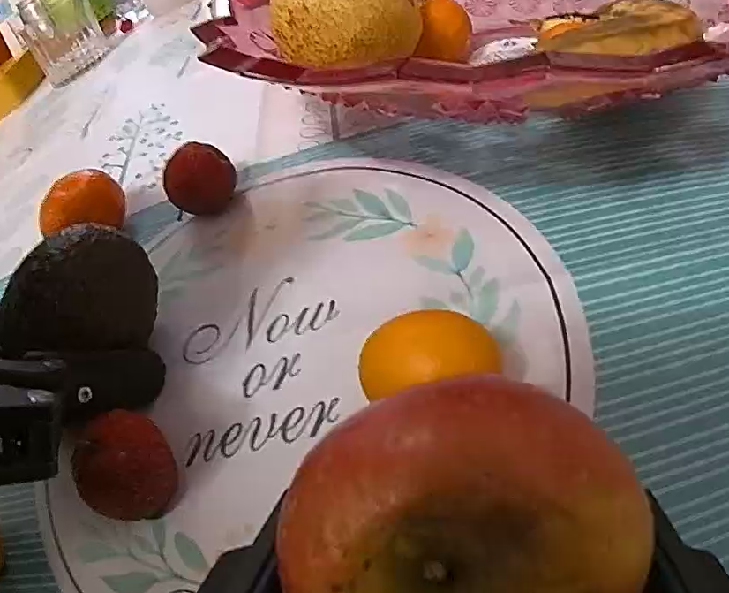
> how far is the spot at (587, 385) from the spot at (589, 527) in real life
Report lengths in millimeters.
roughly 72 millimeters
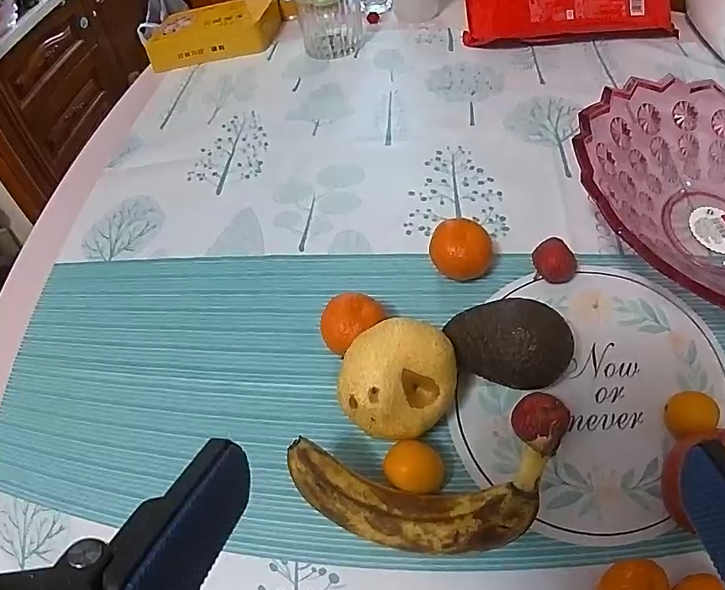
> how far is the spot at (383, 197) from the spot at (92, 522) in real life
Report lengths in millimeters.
roughly 348 millimeters
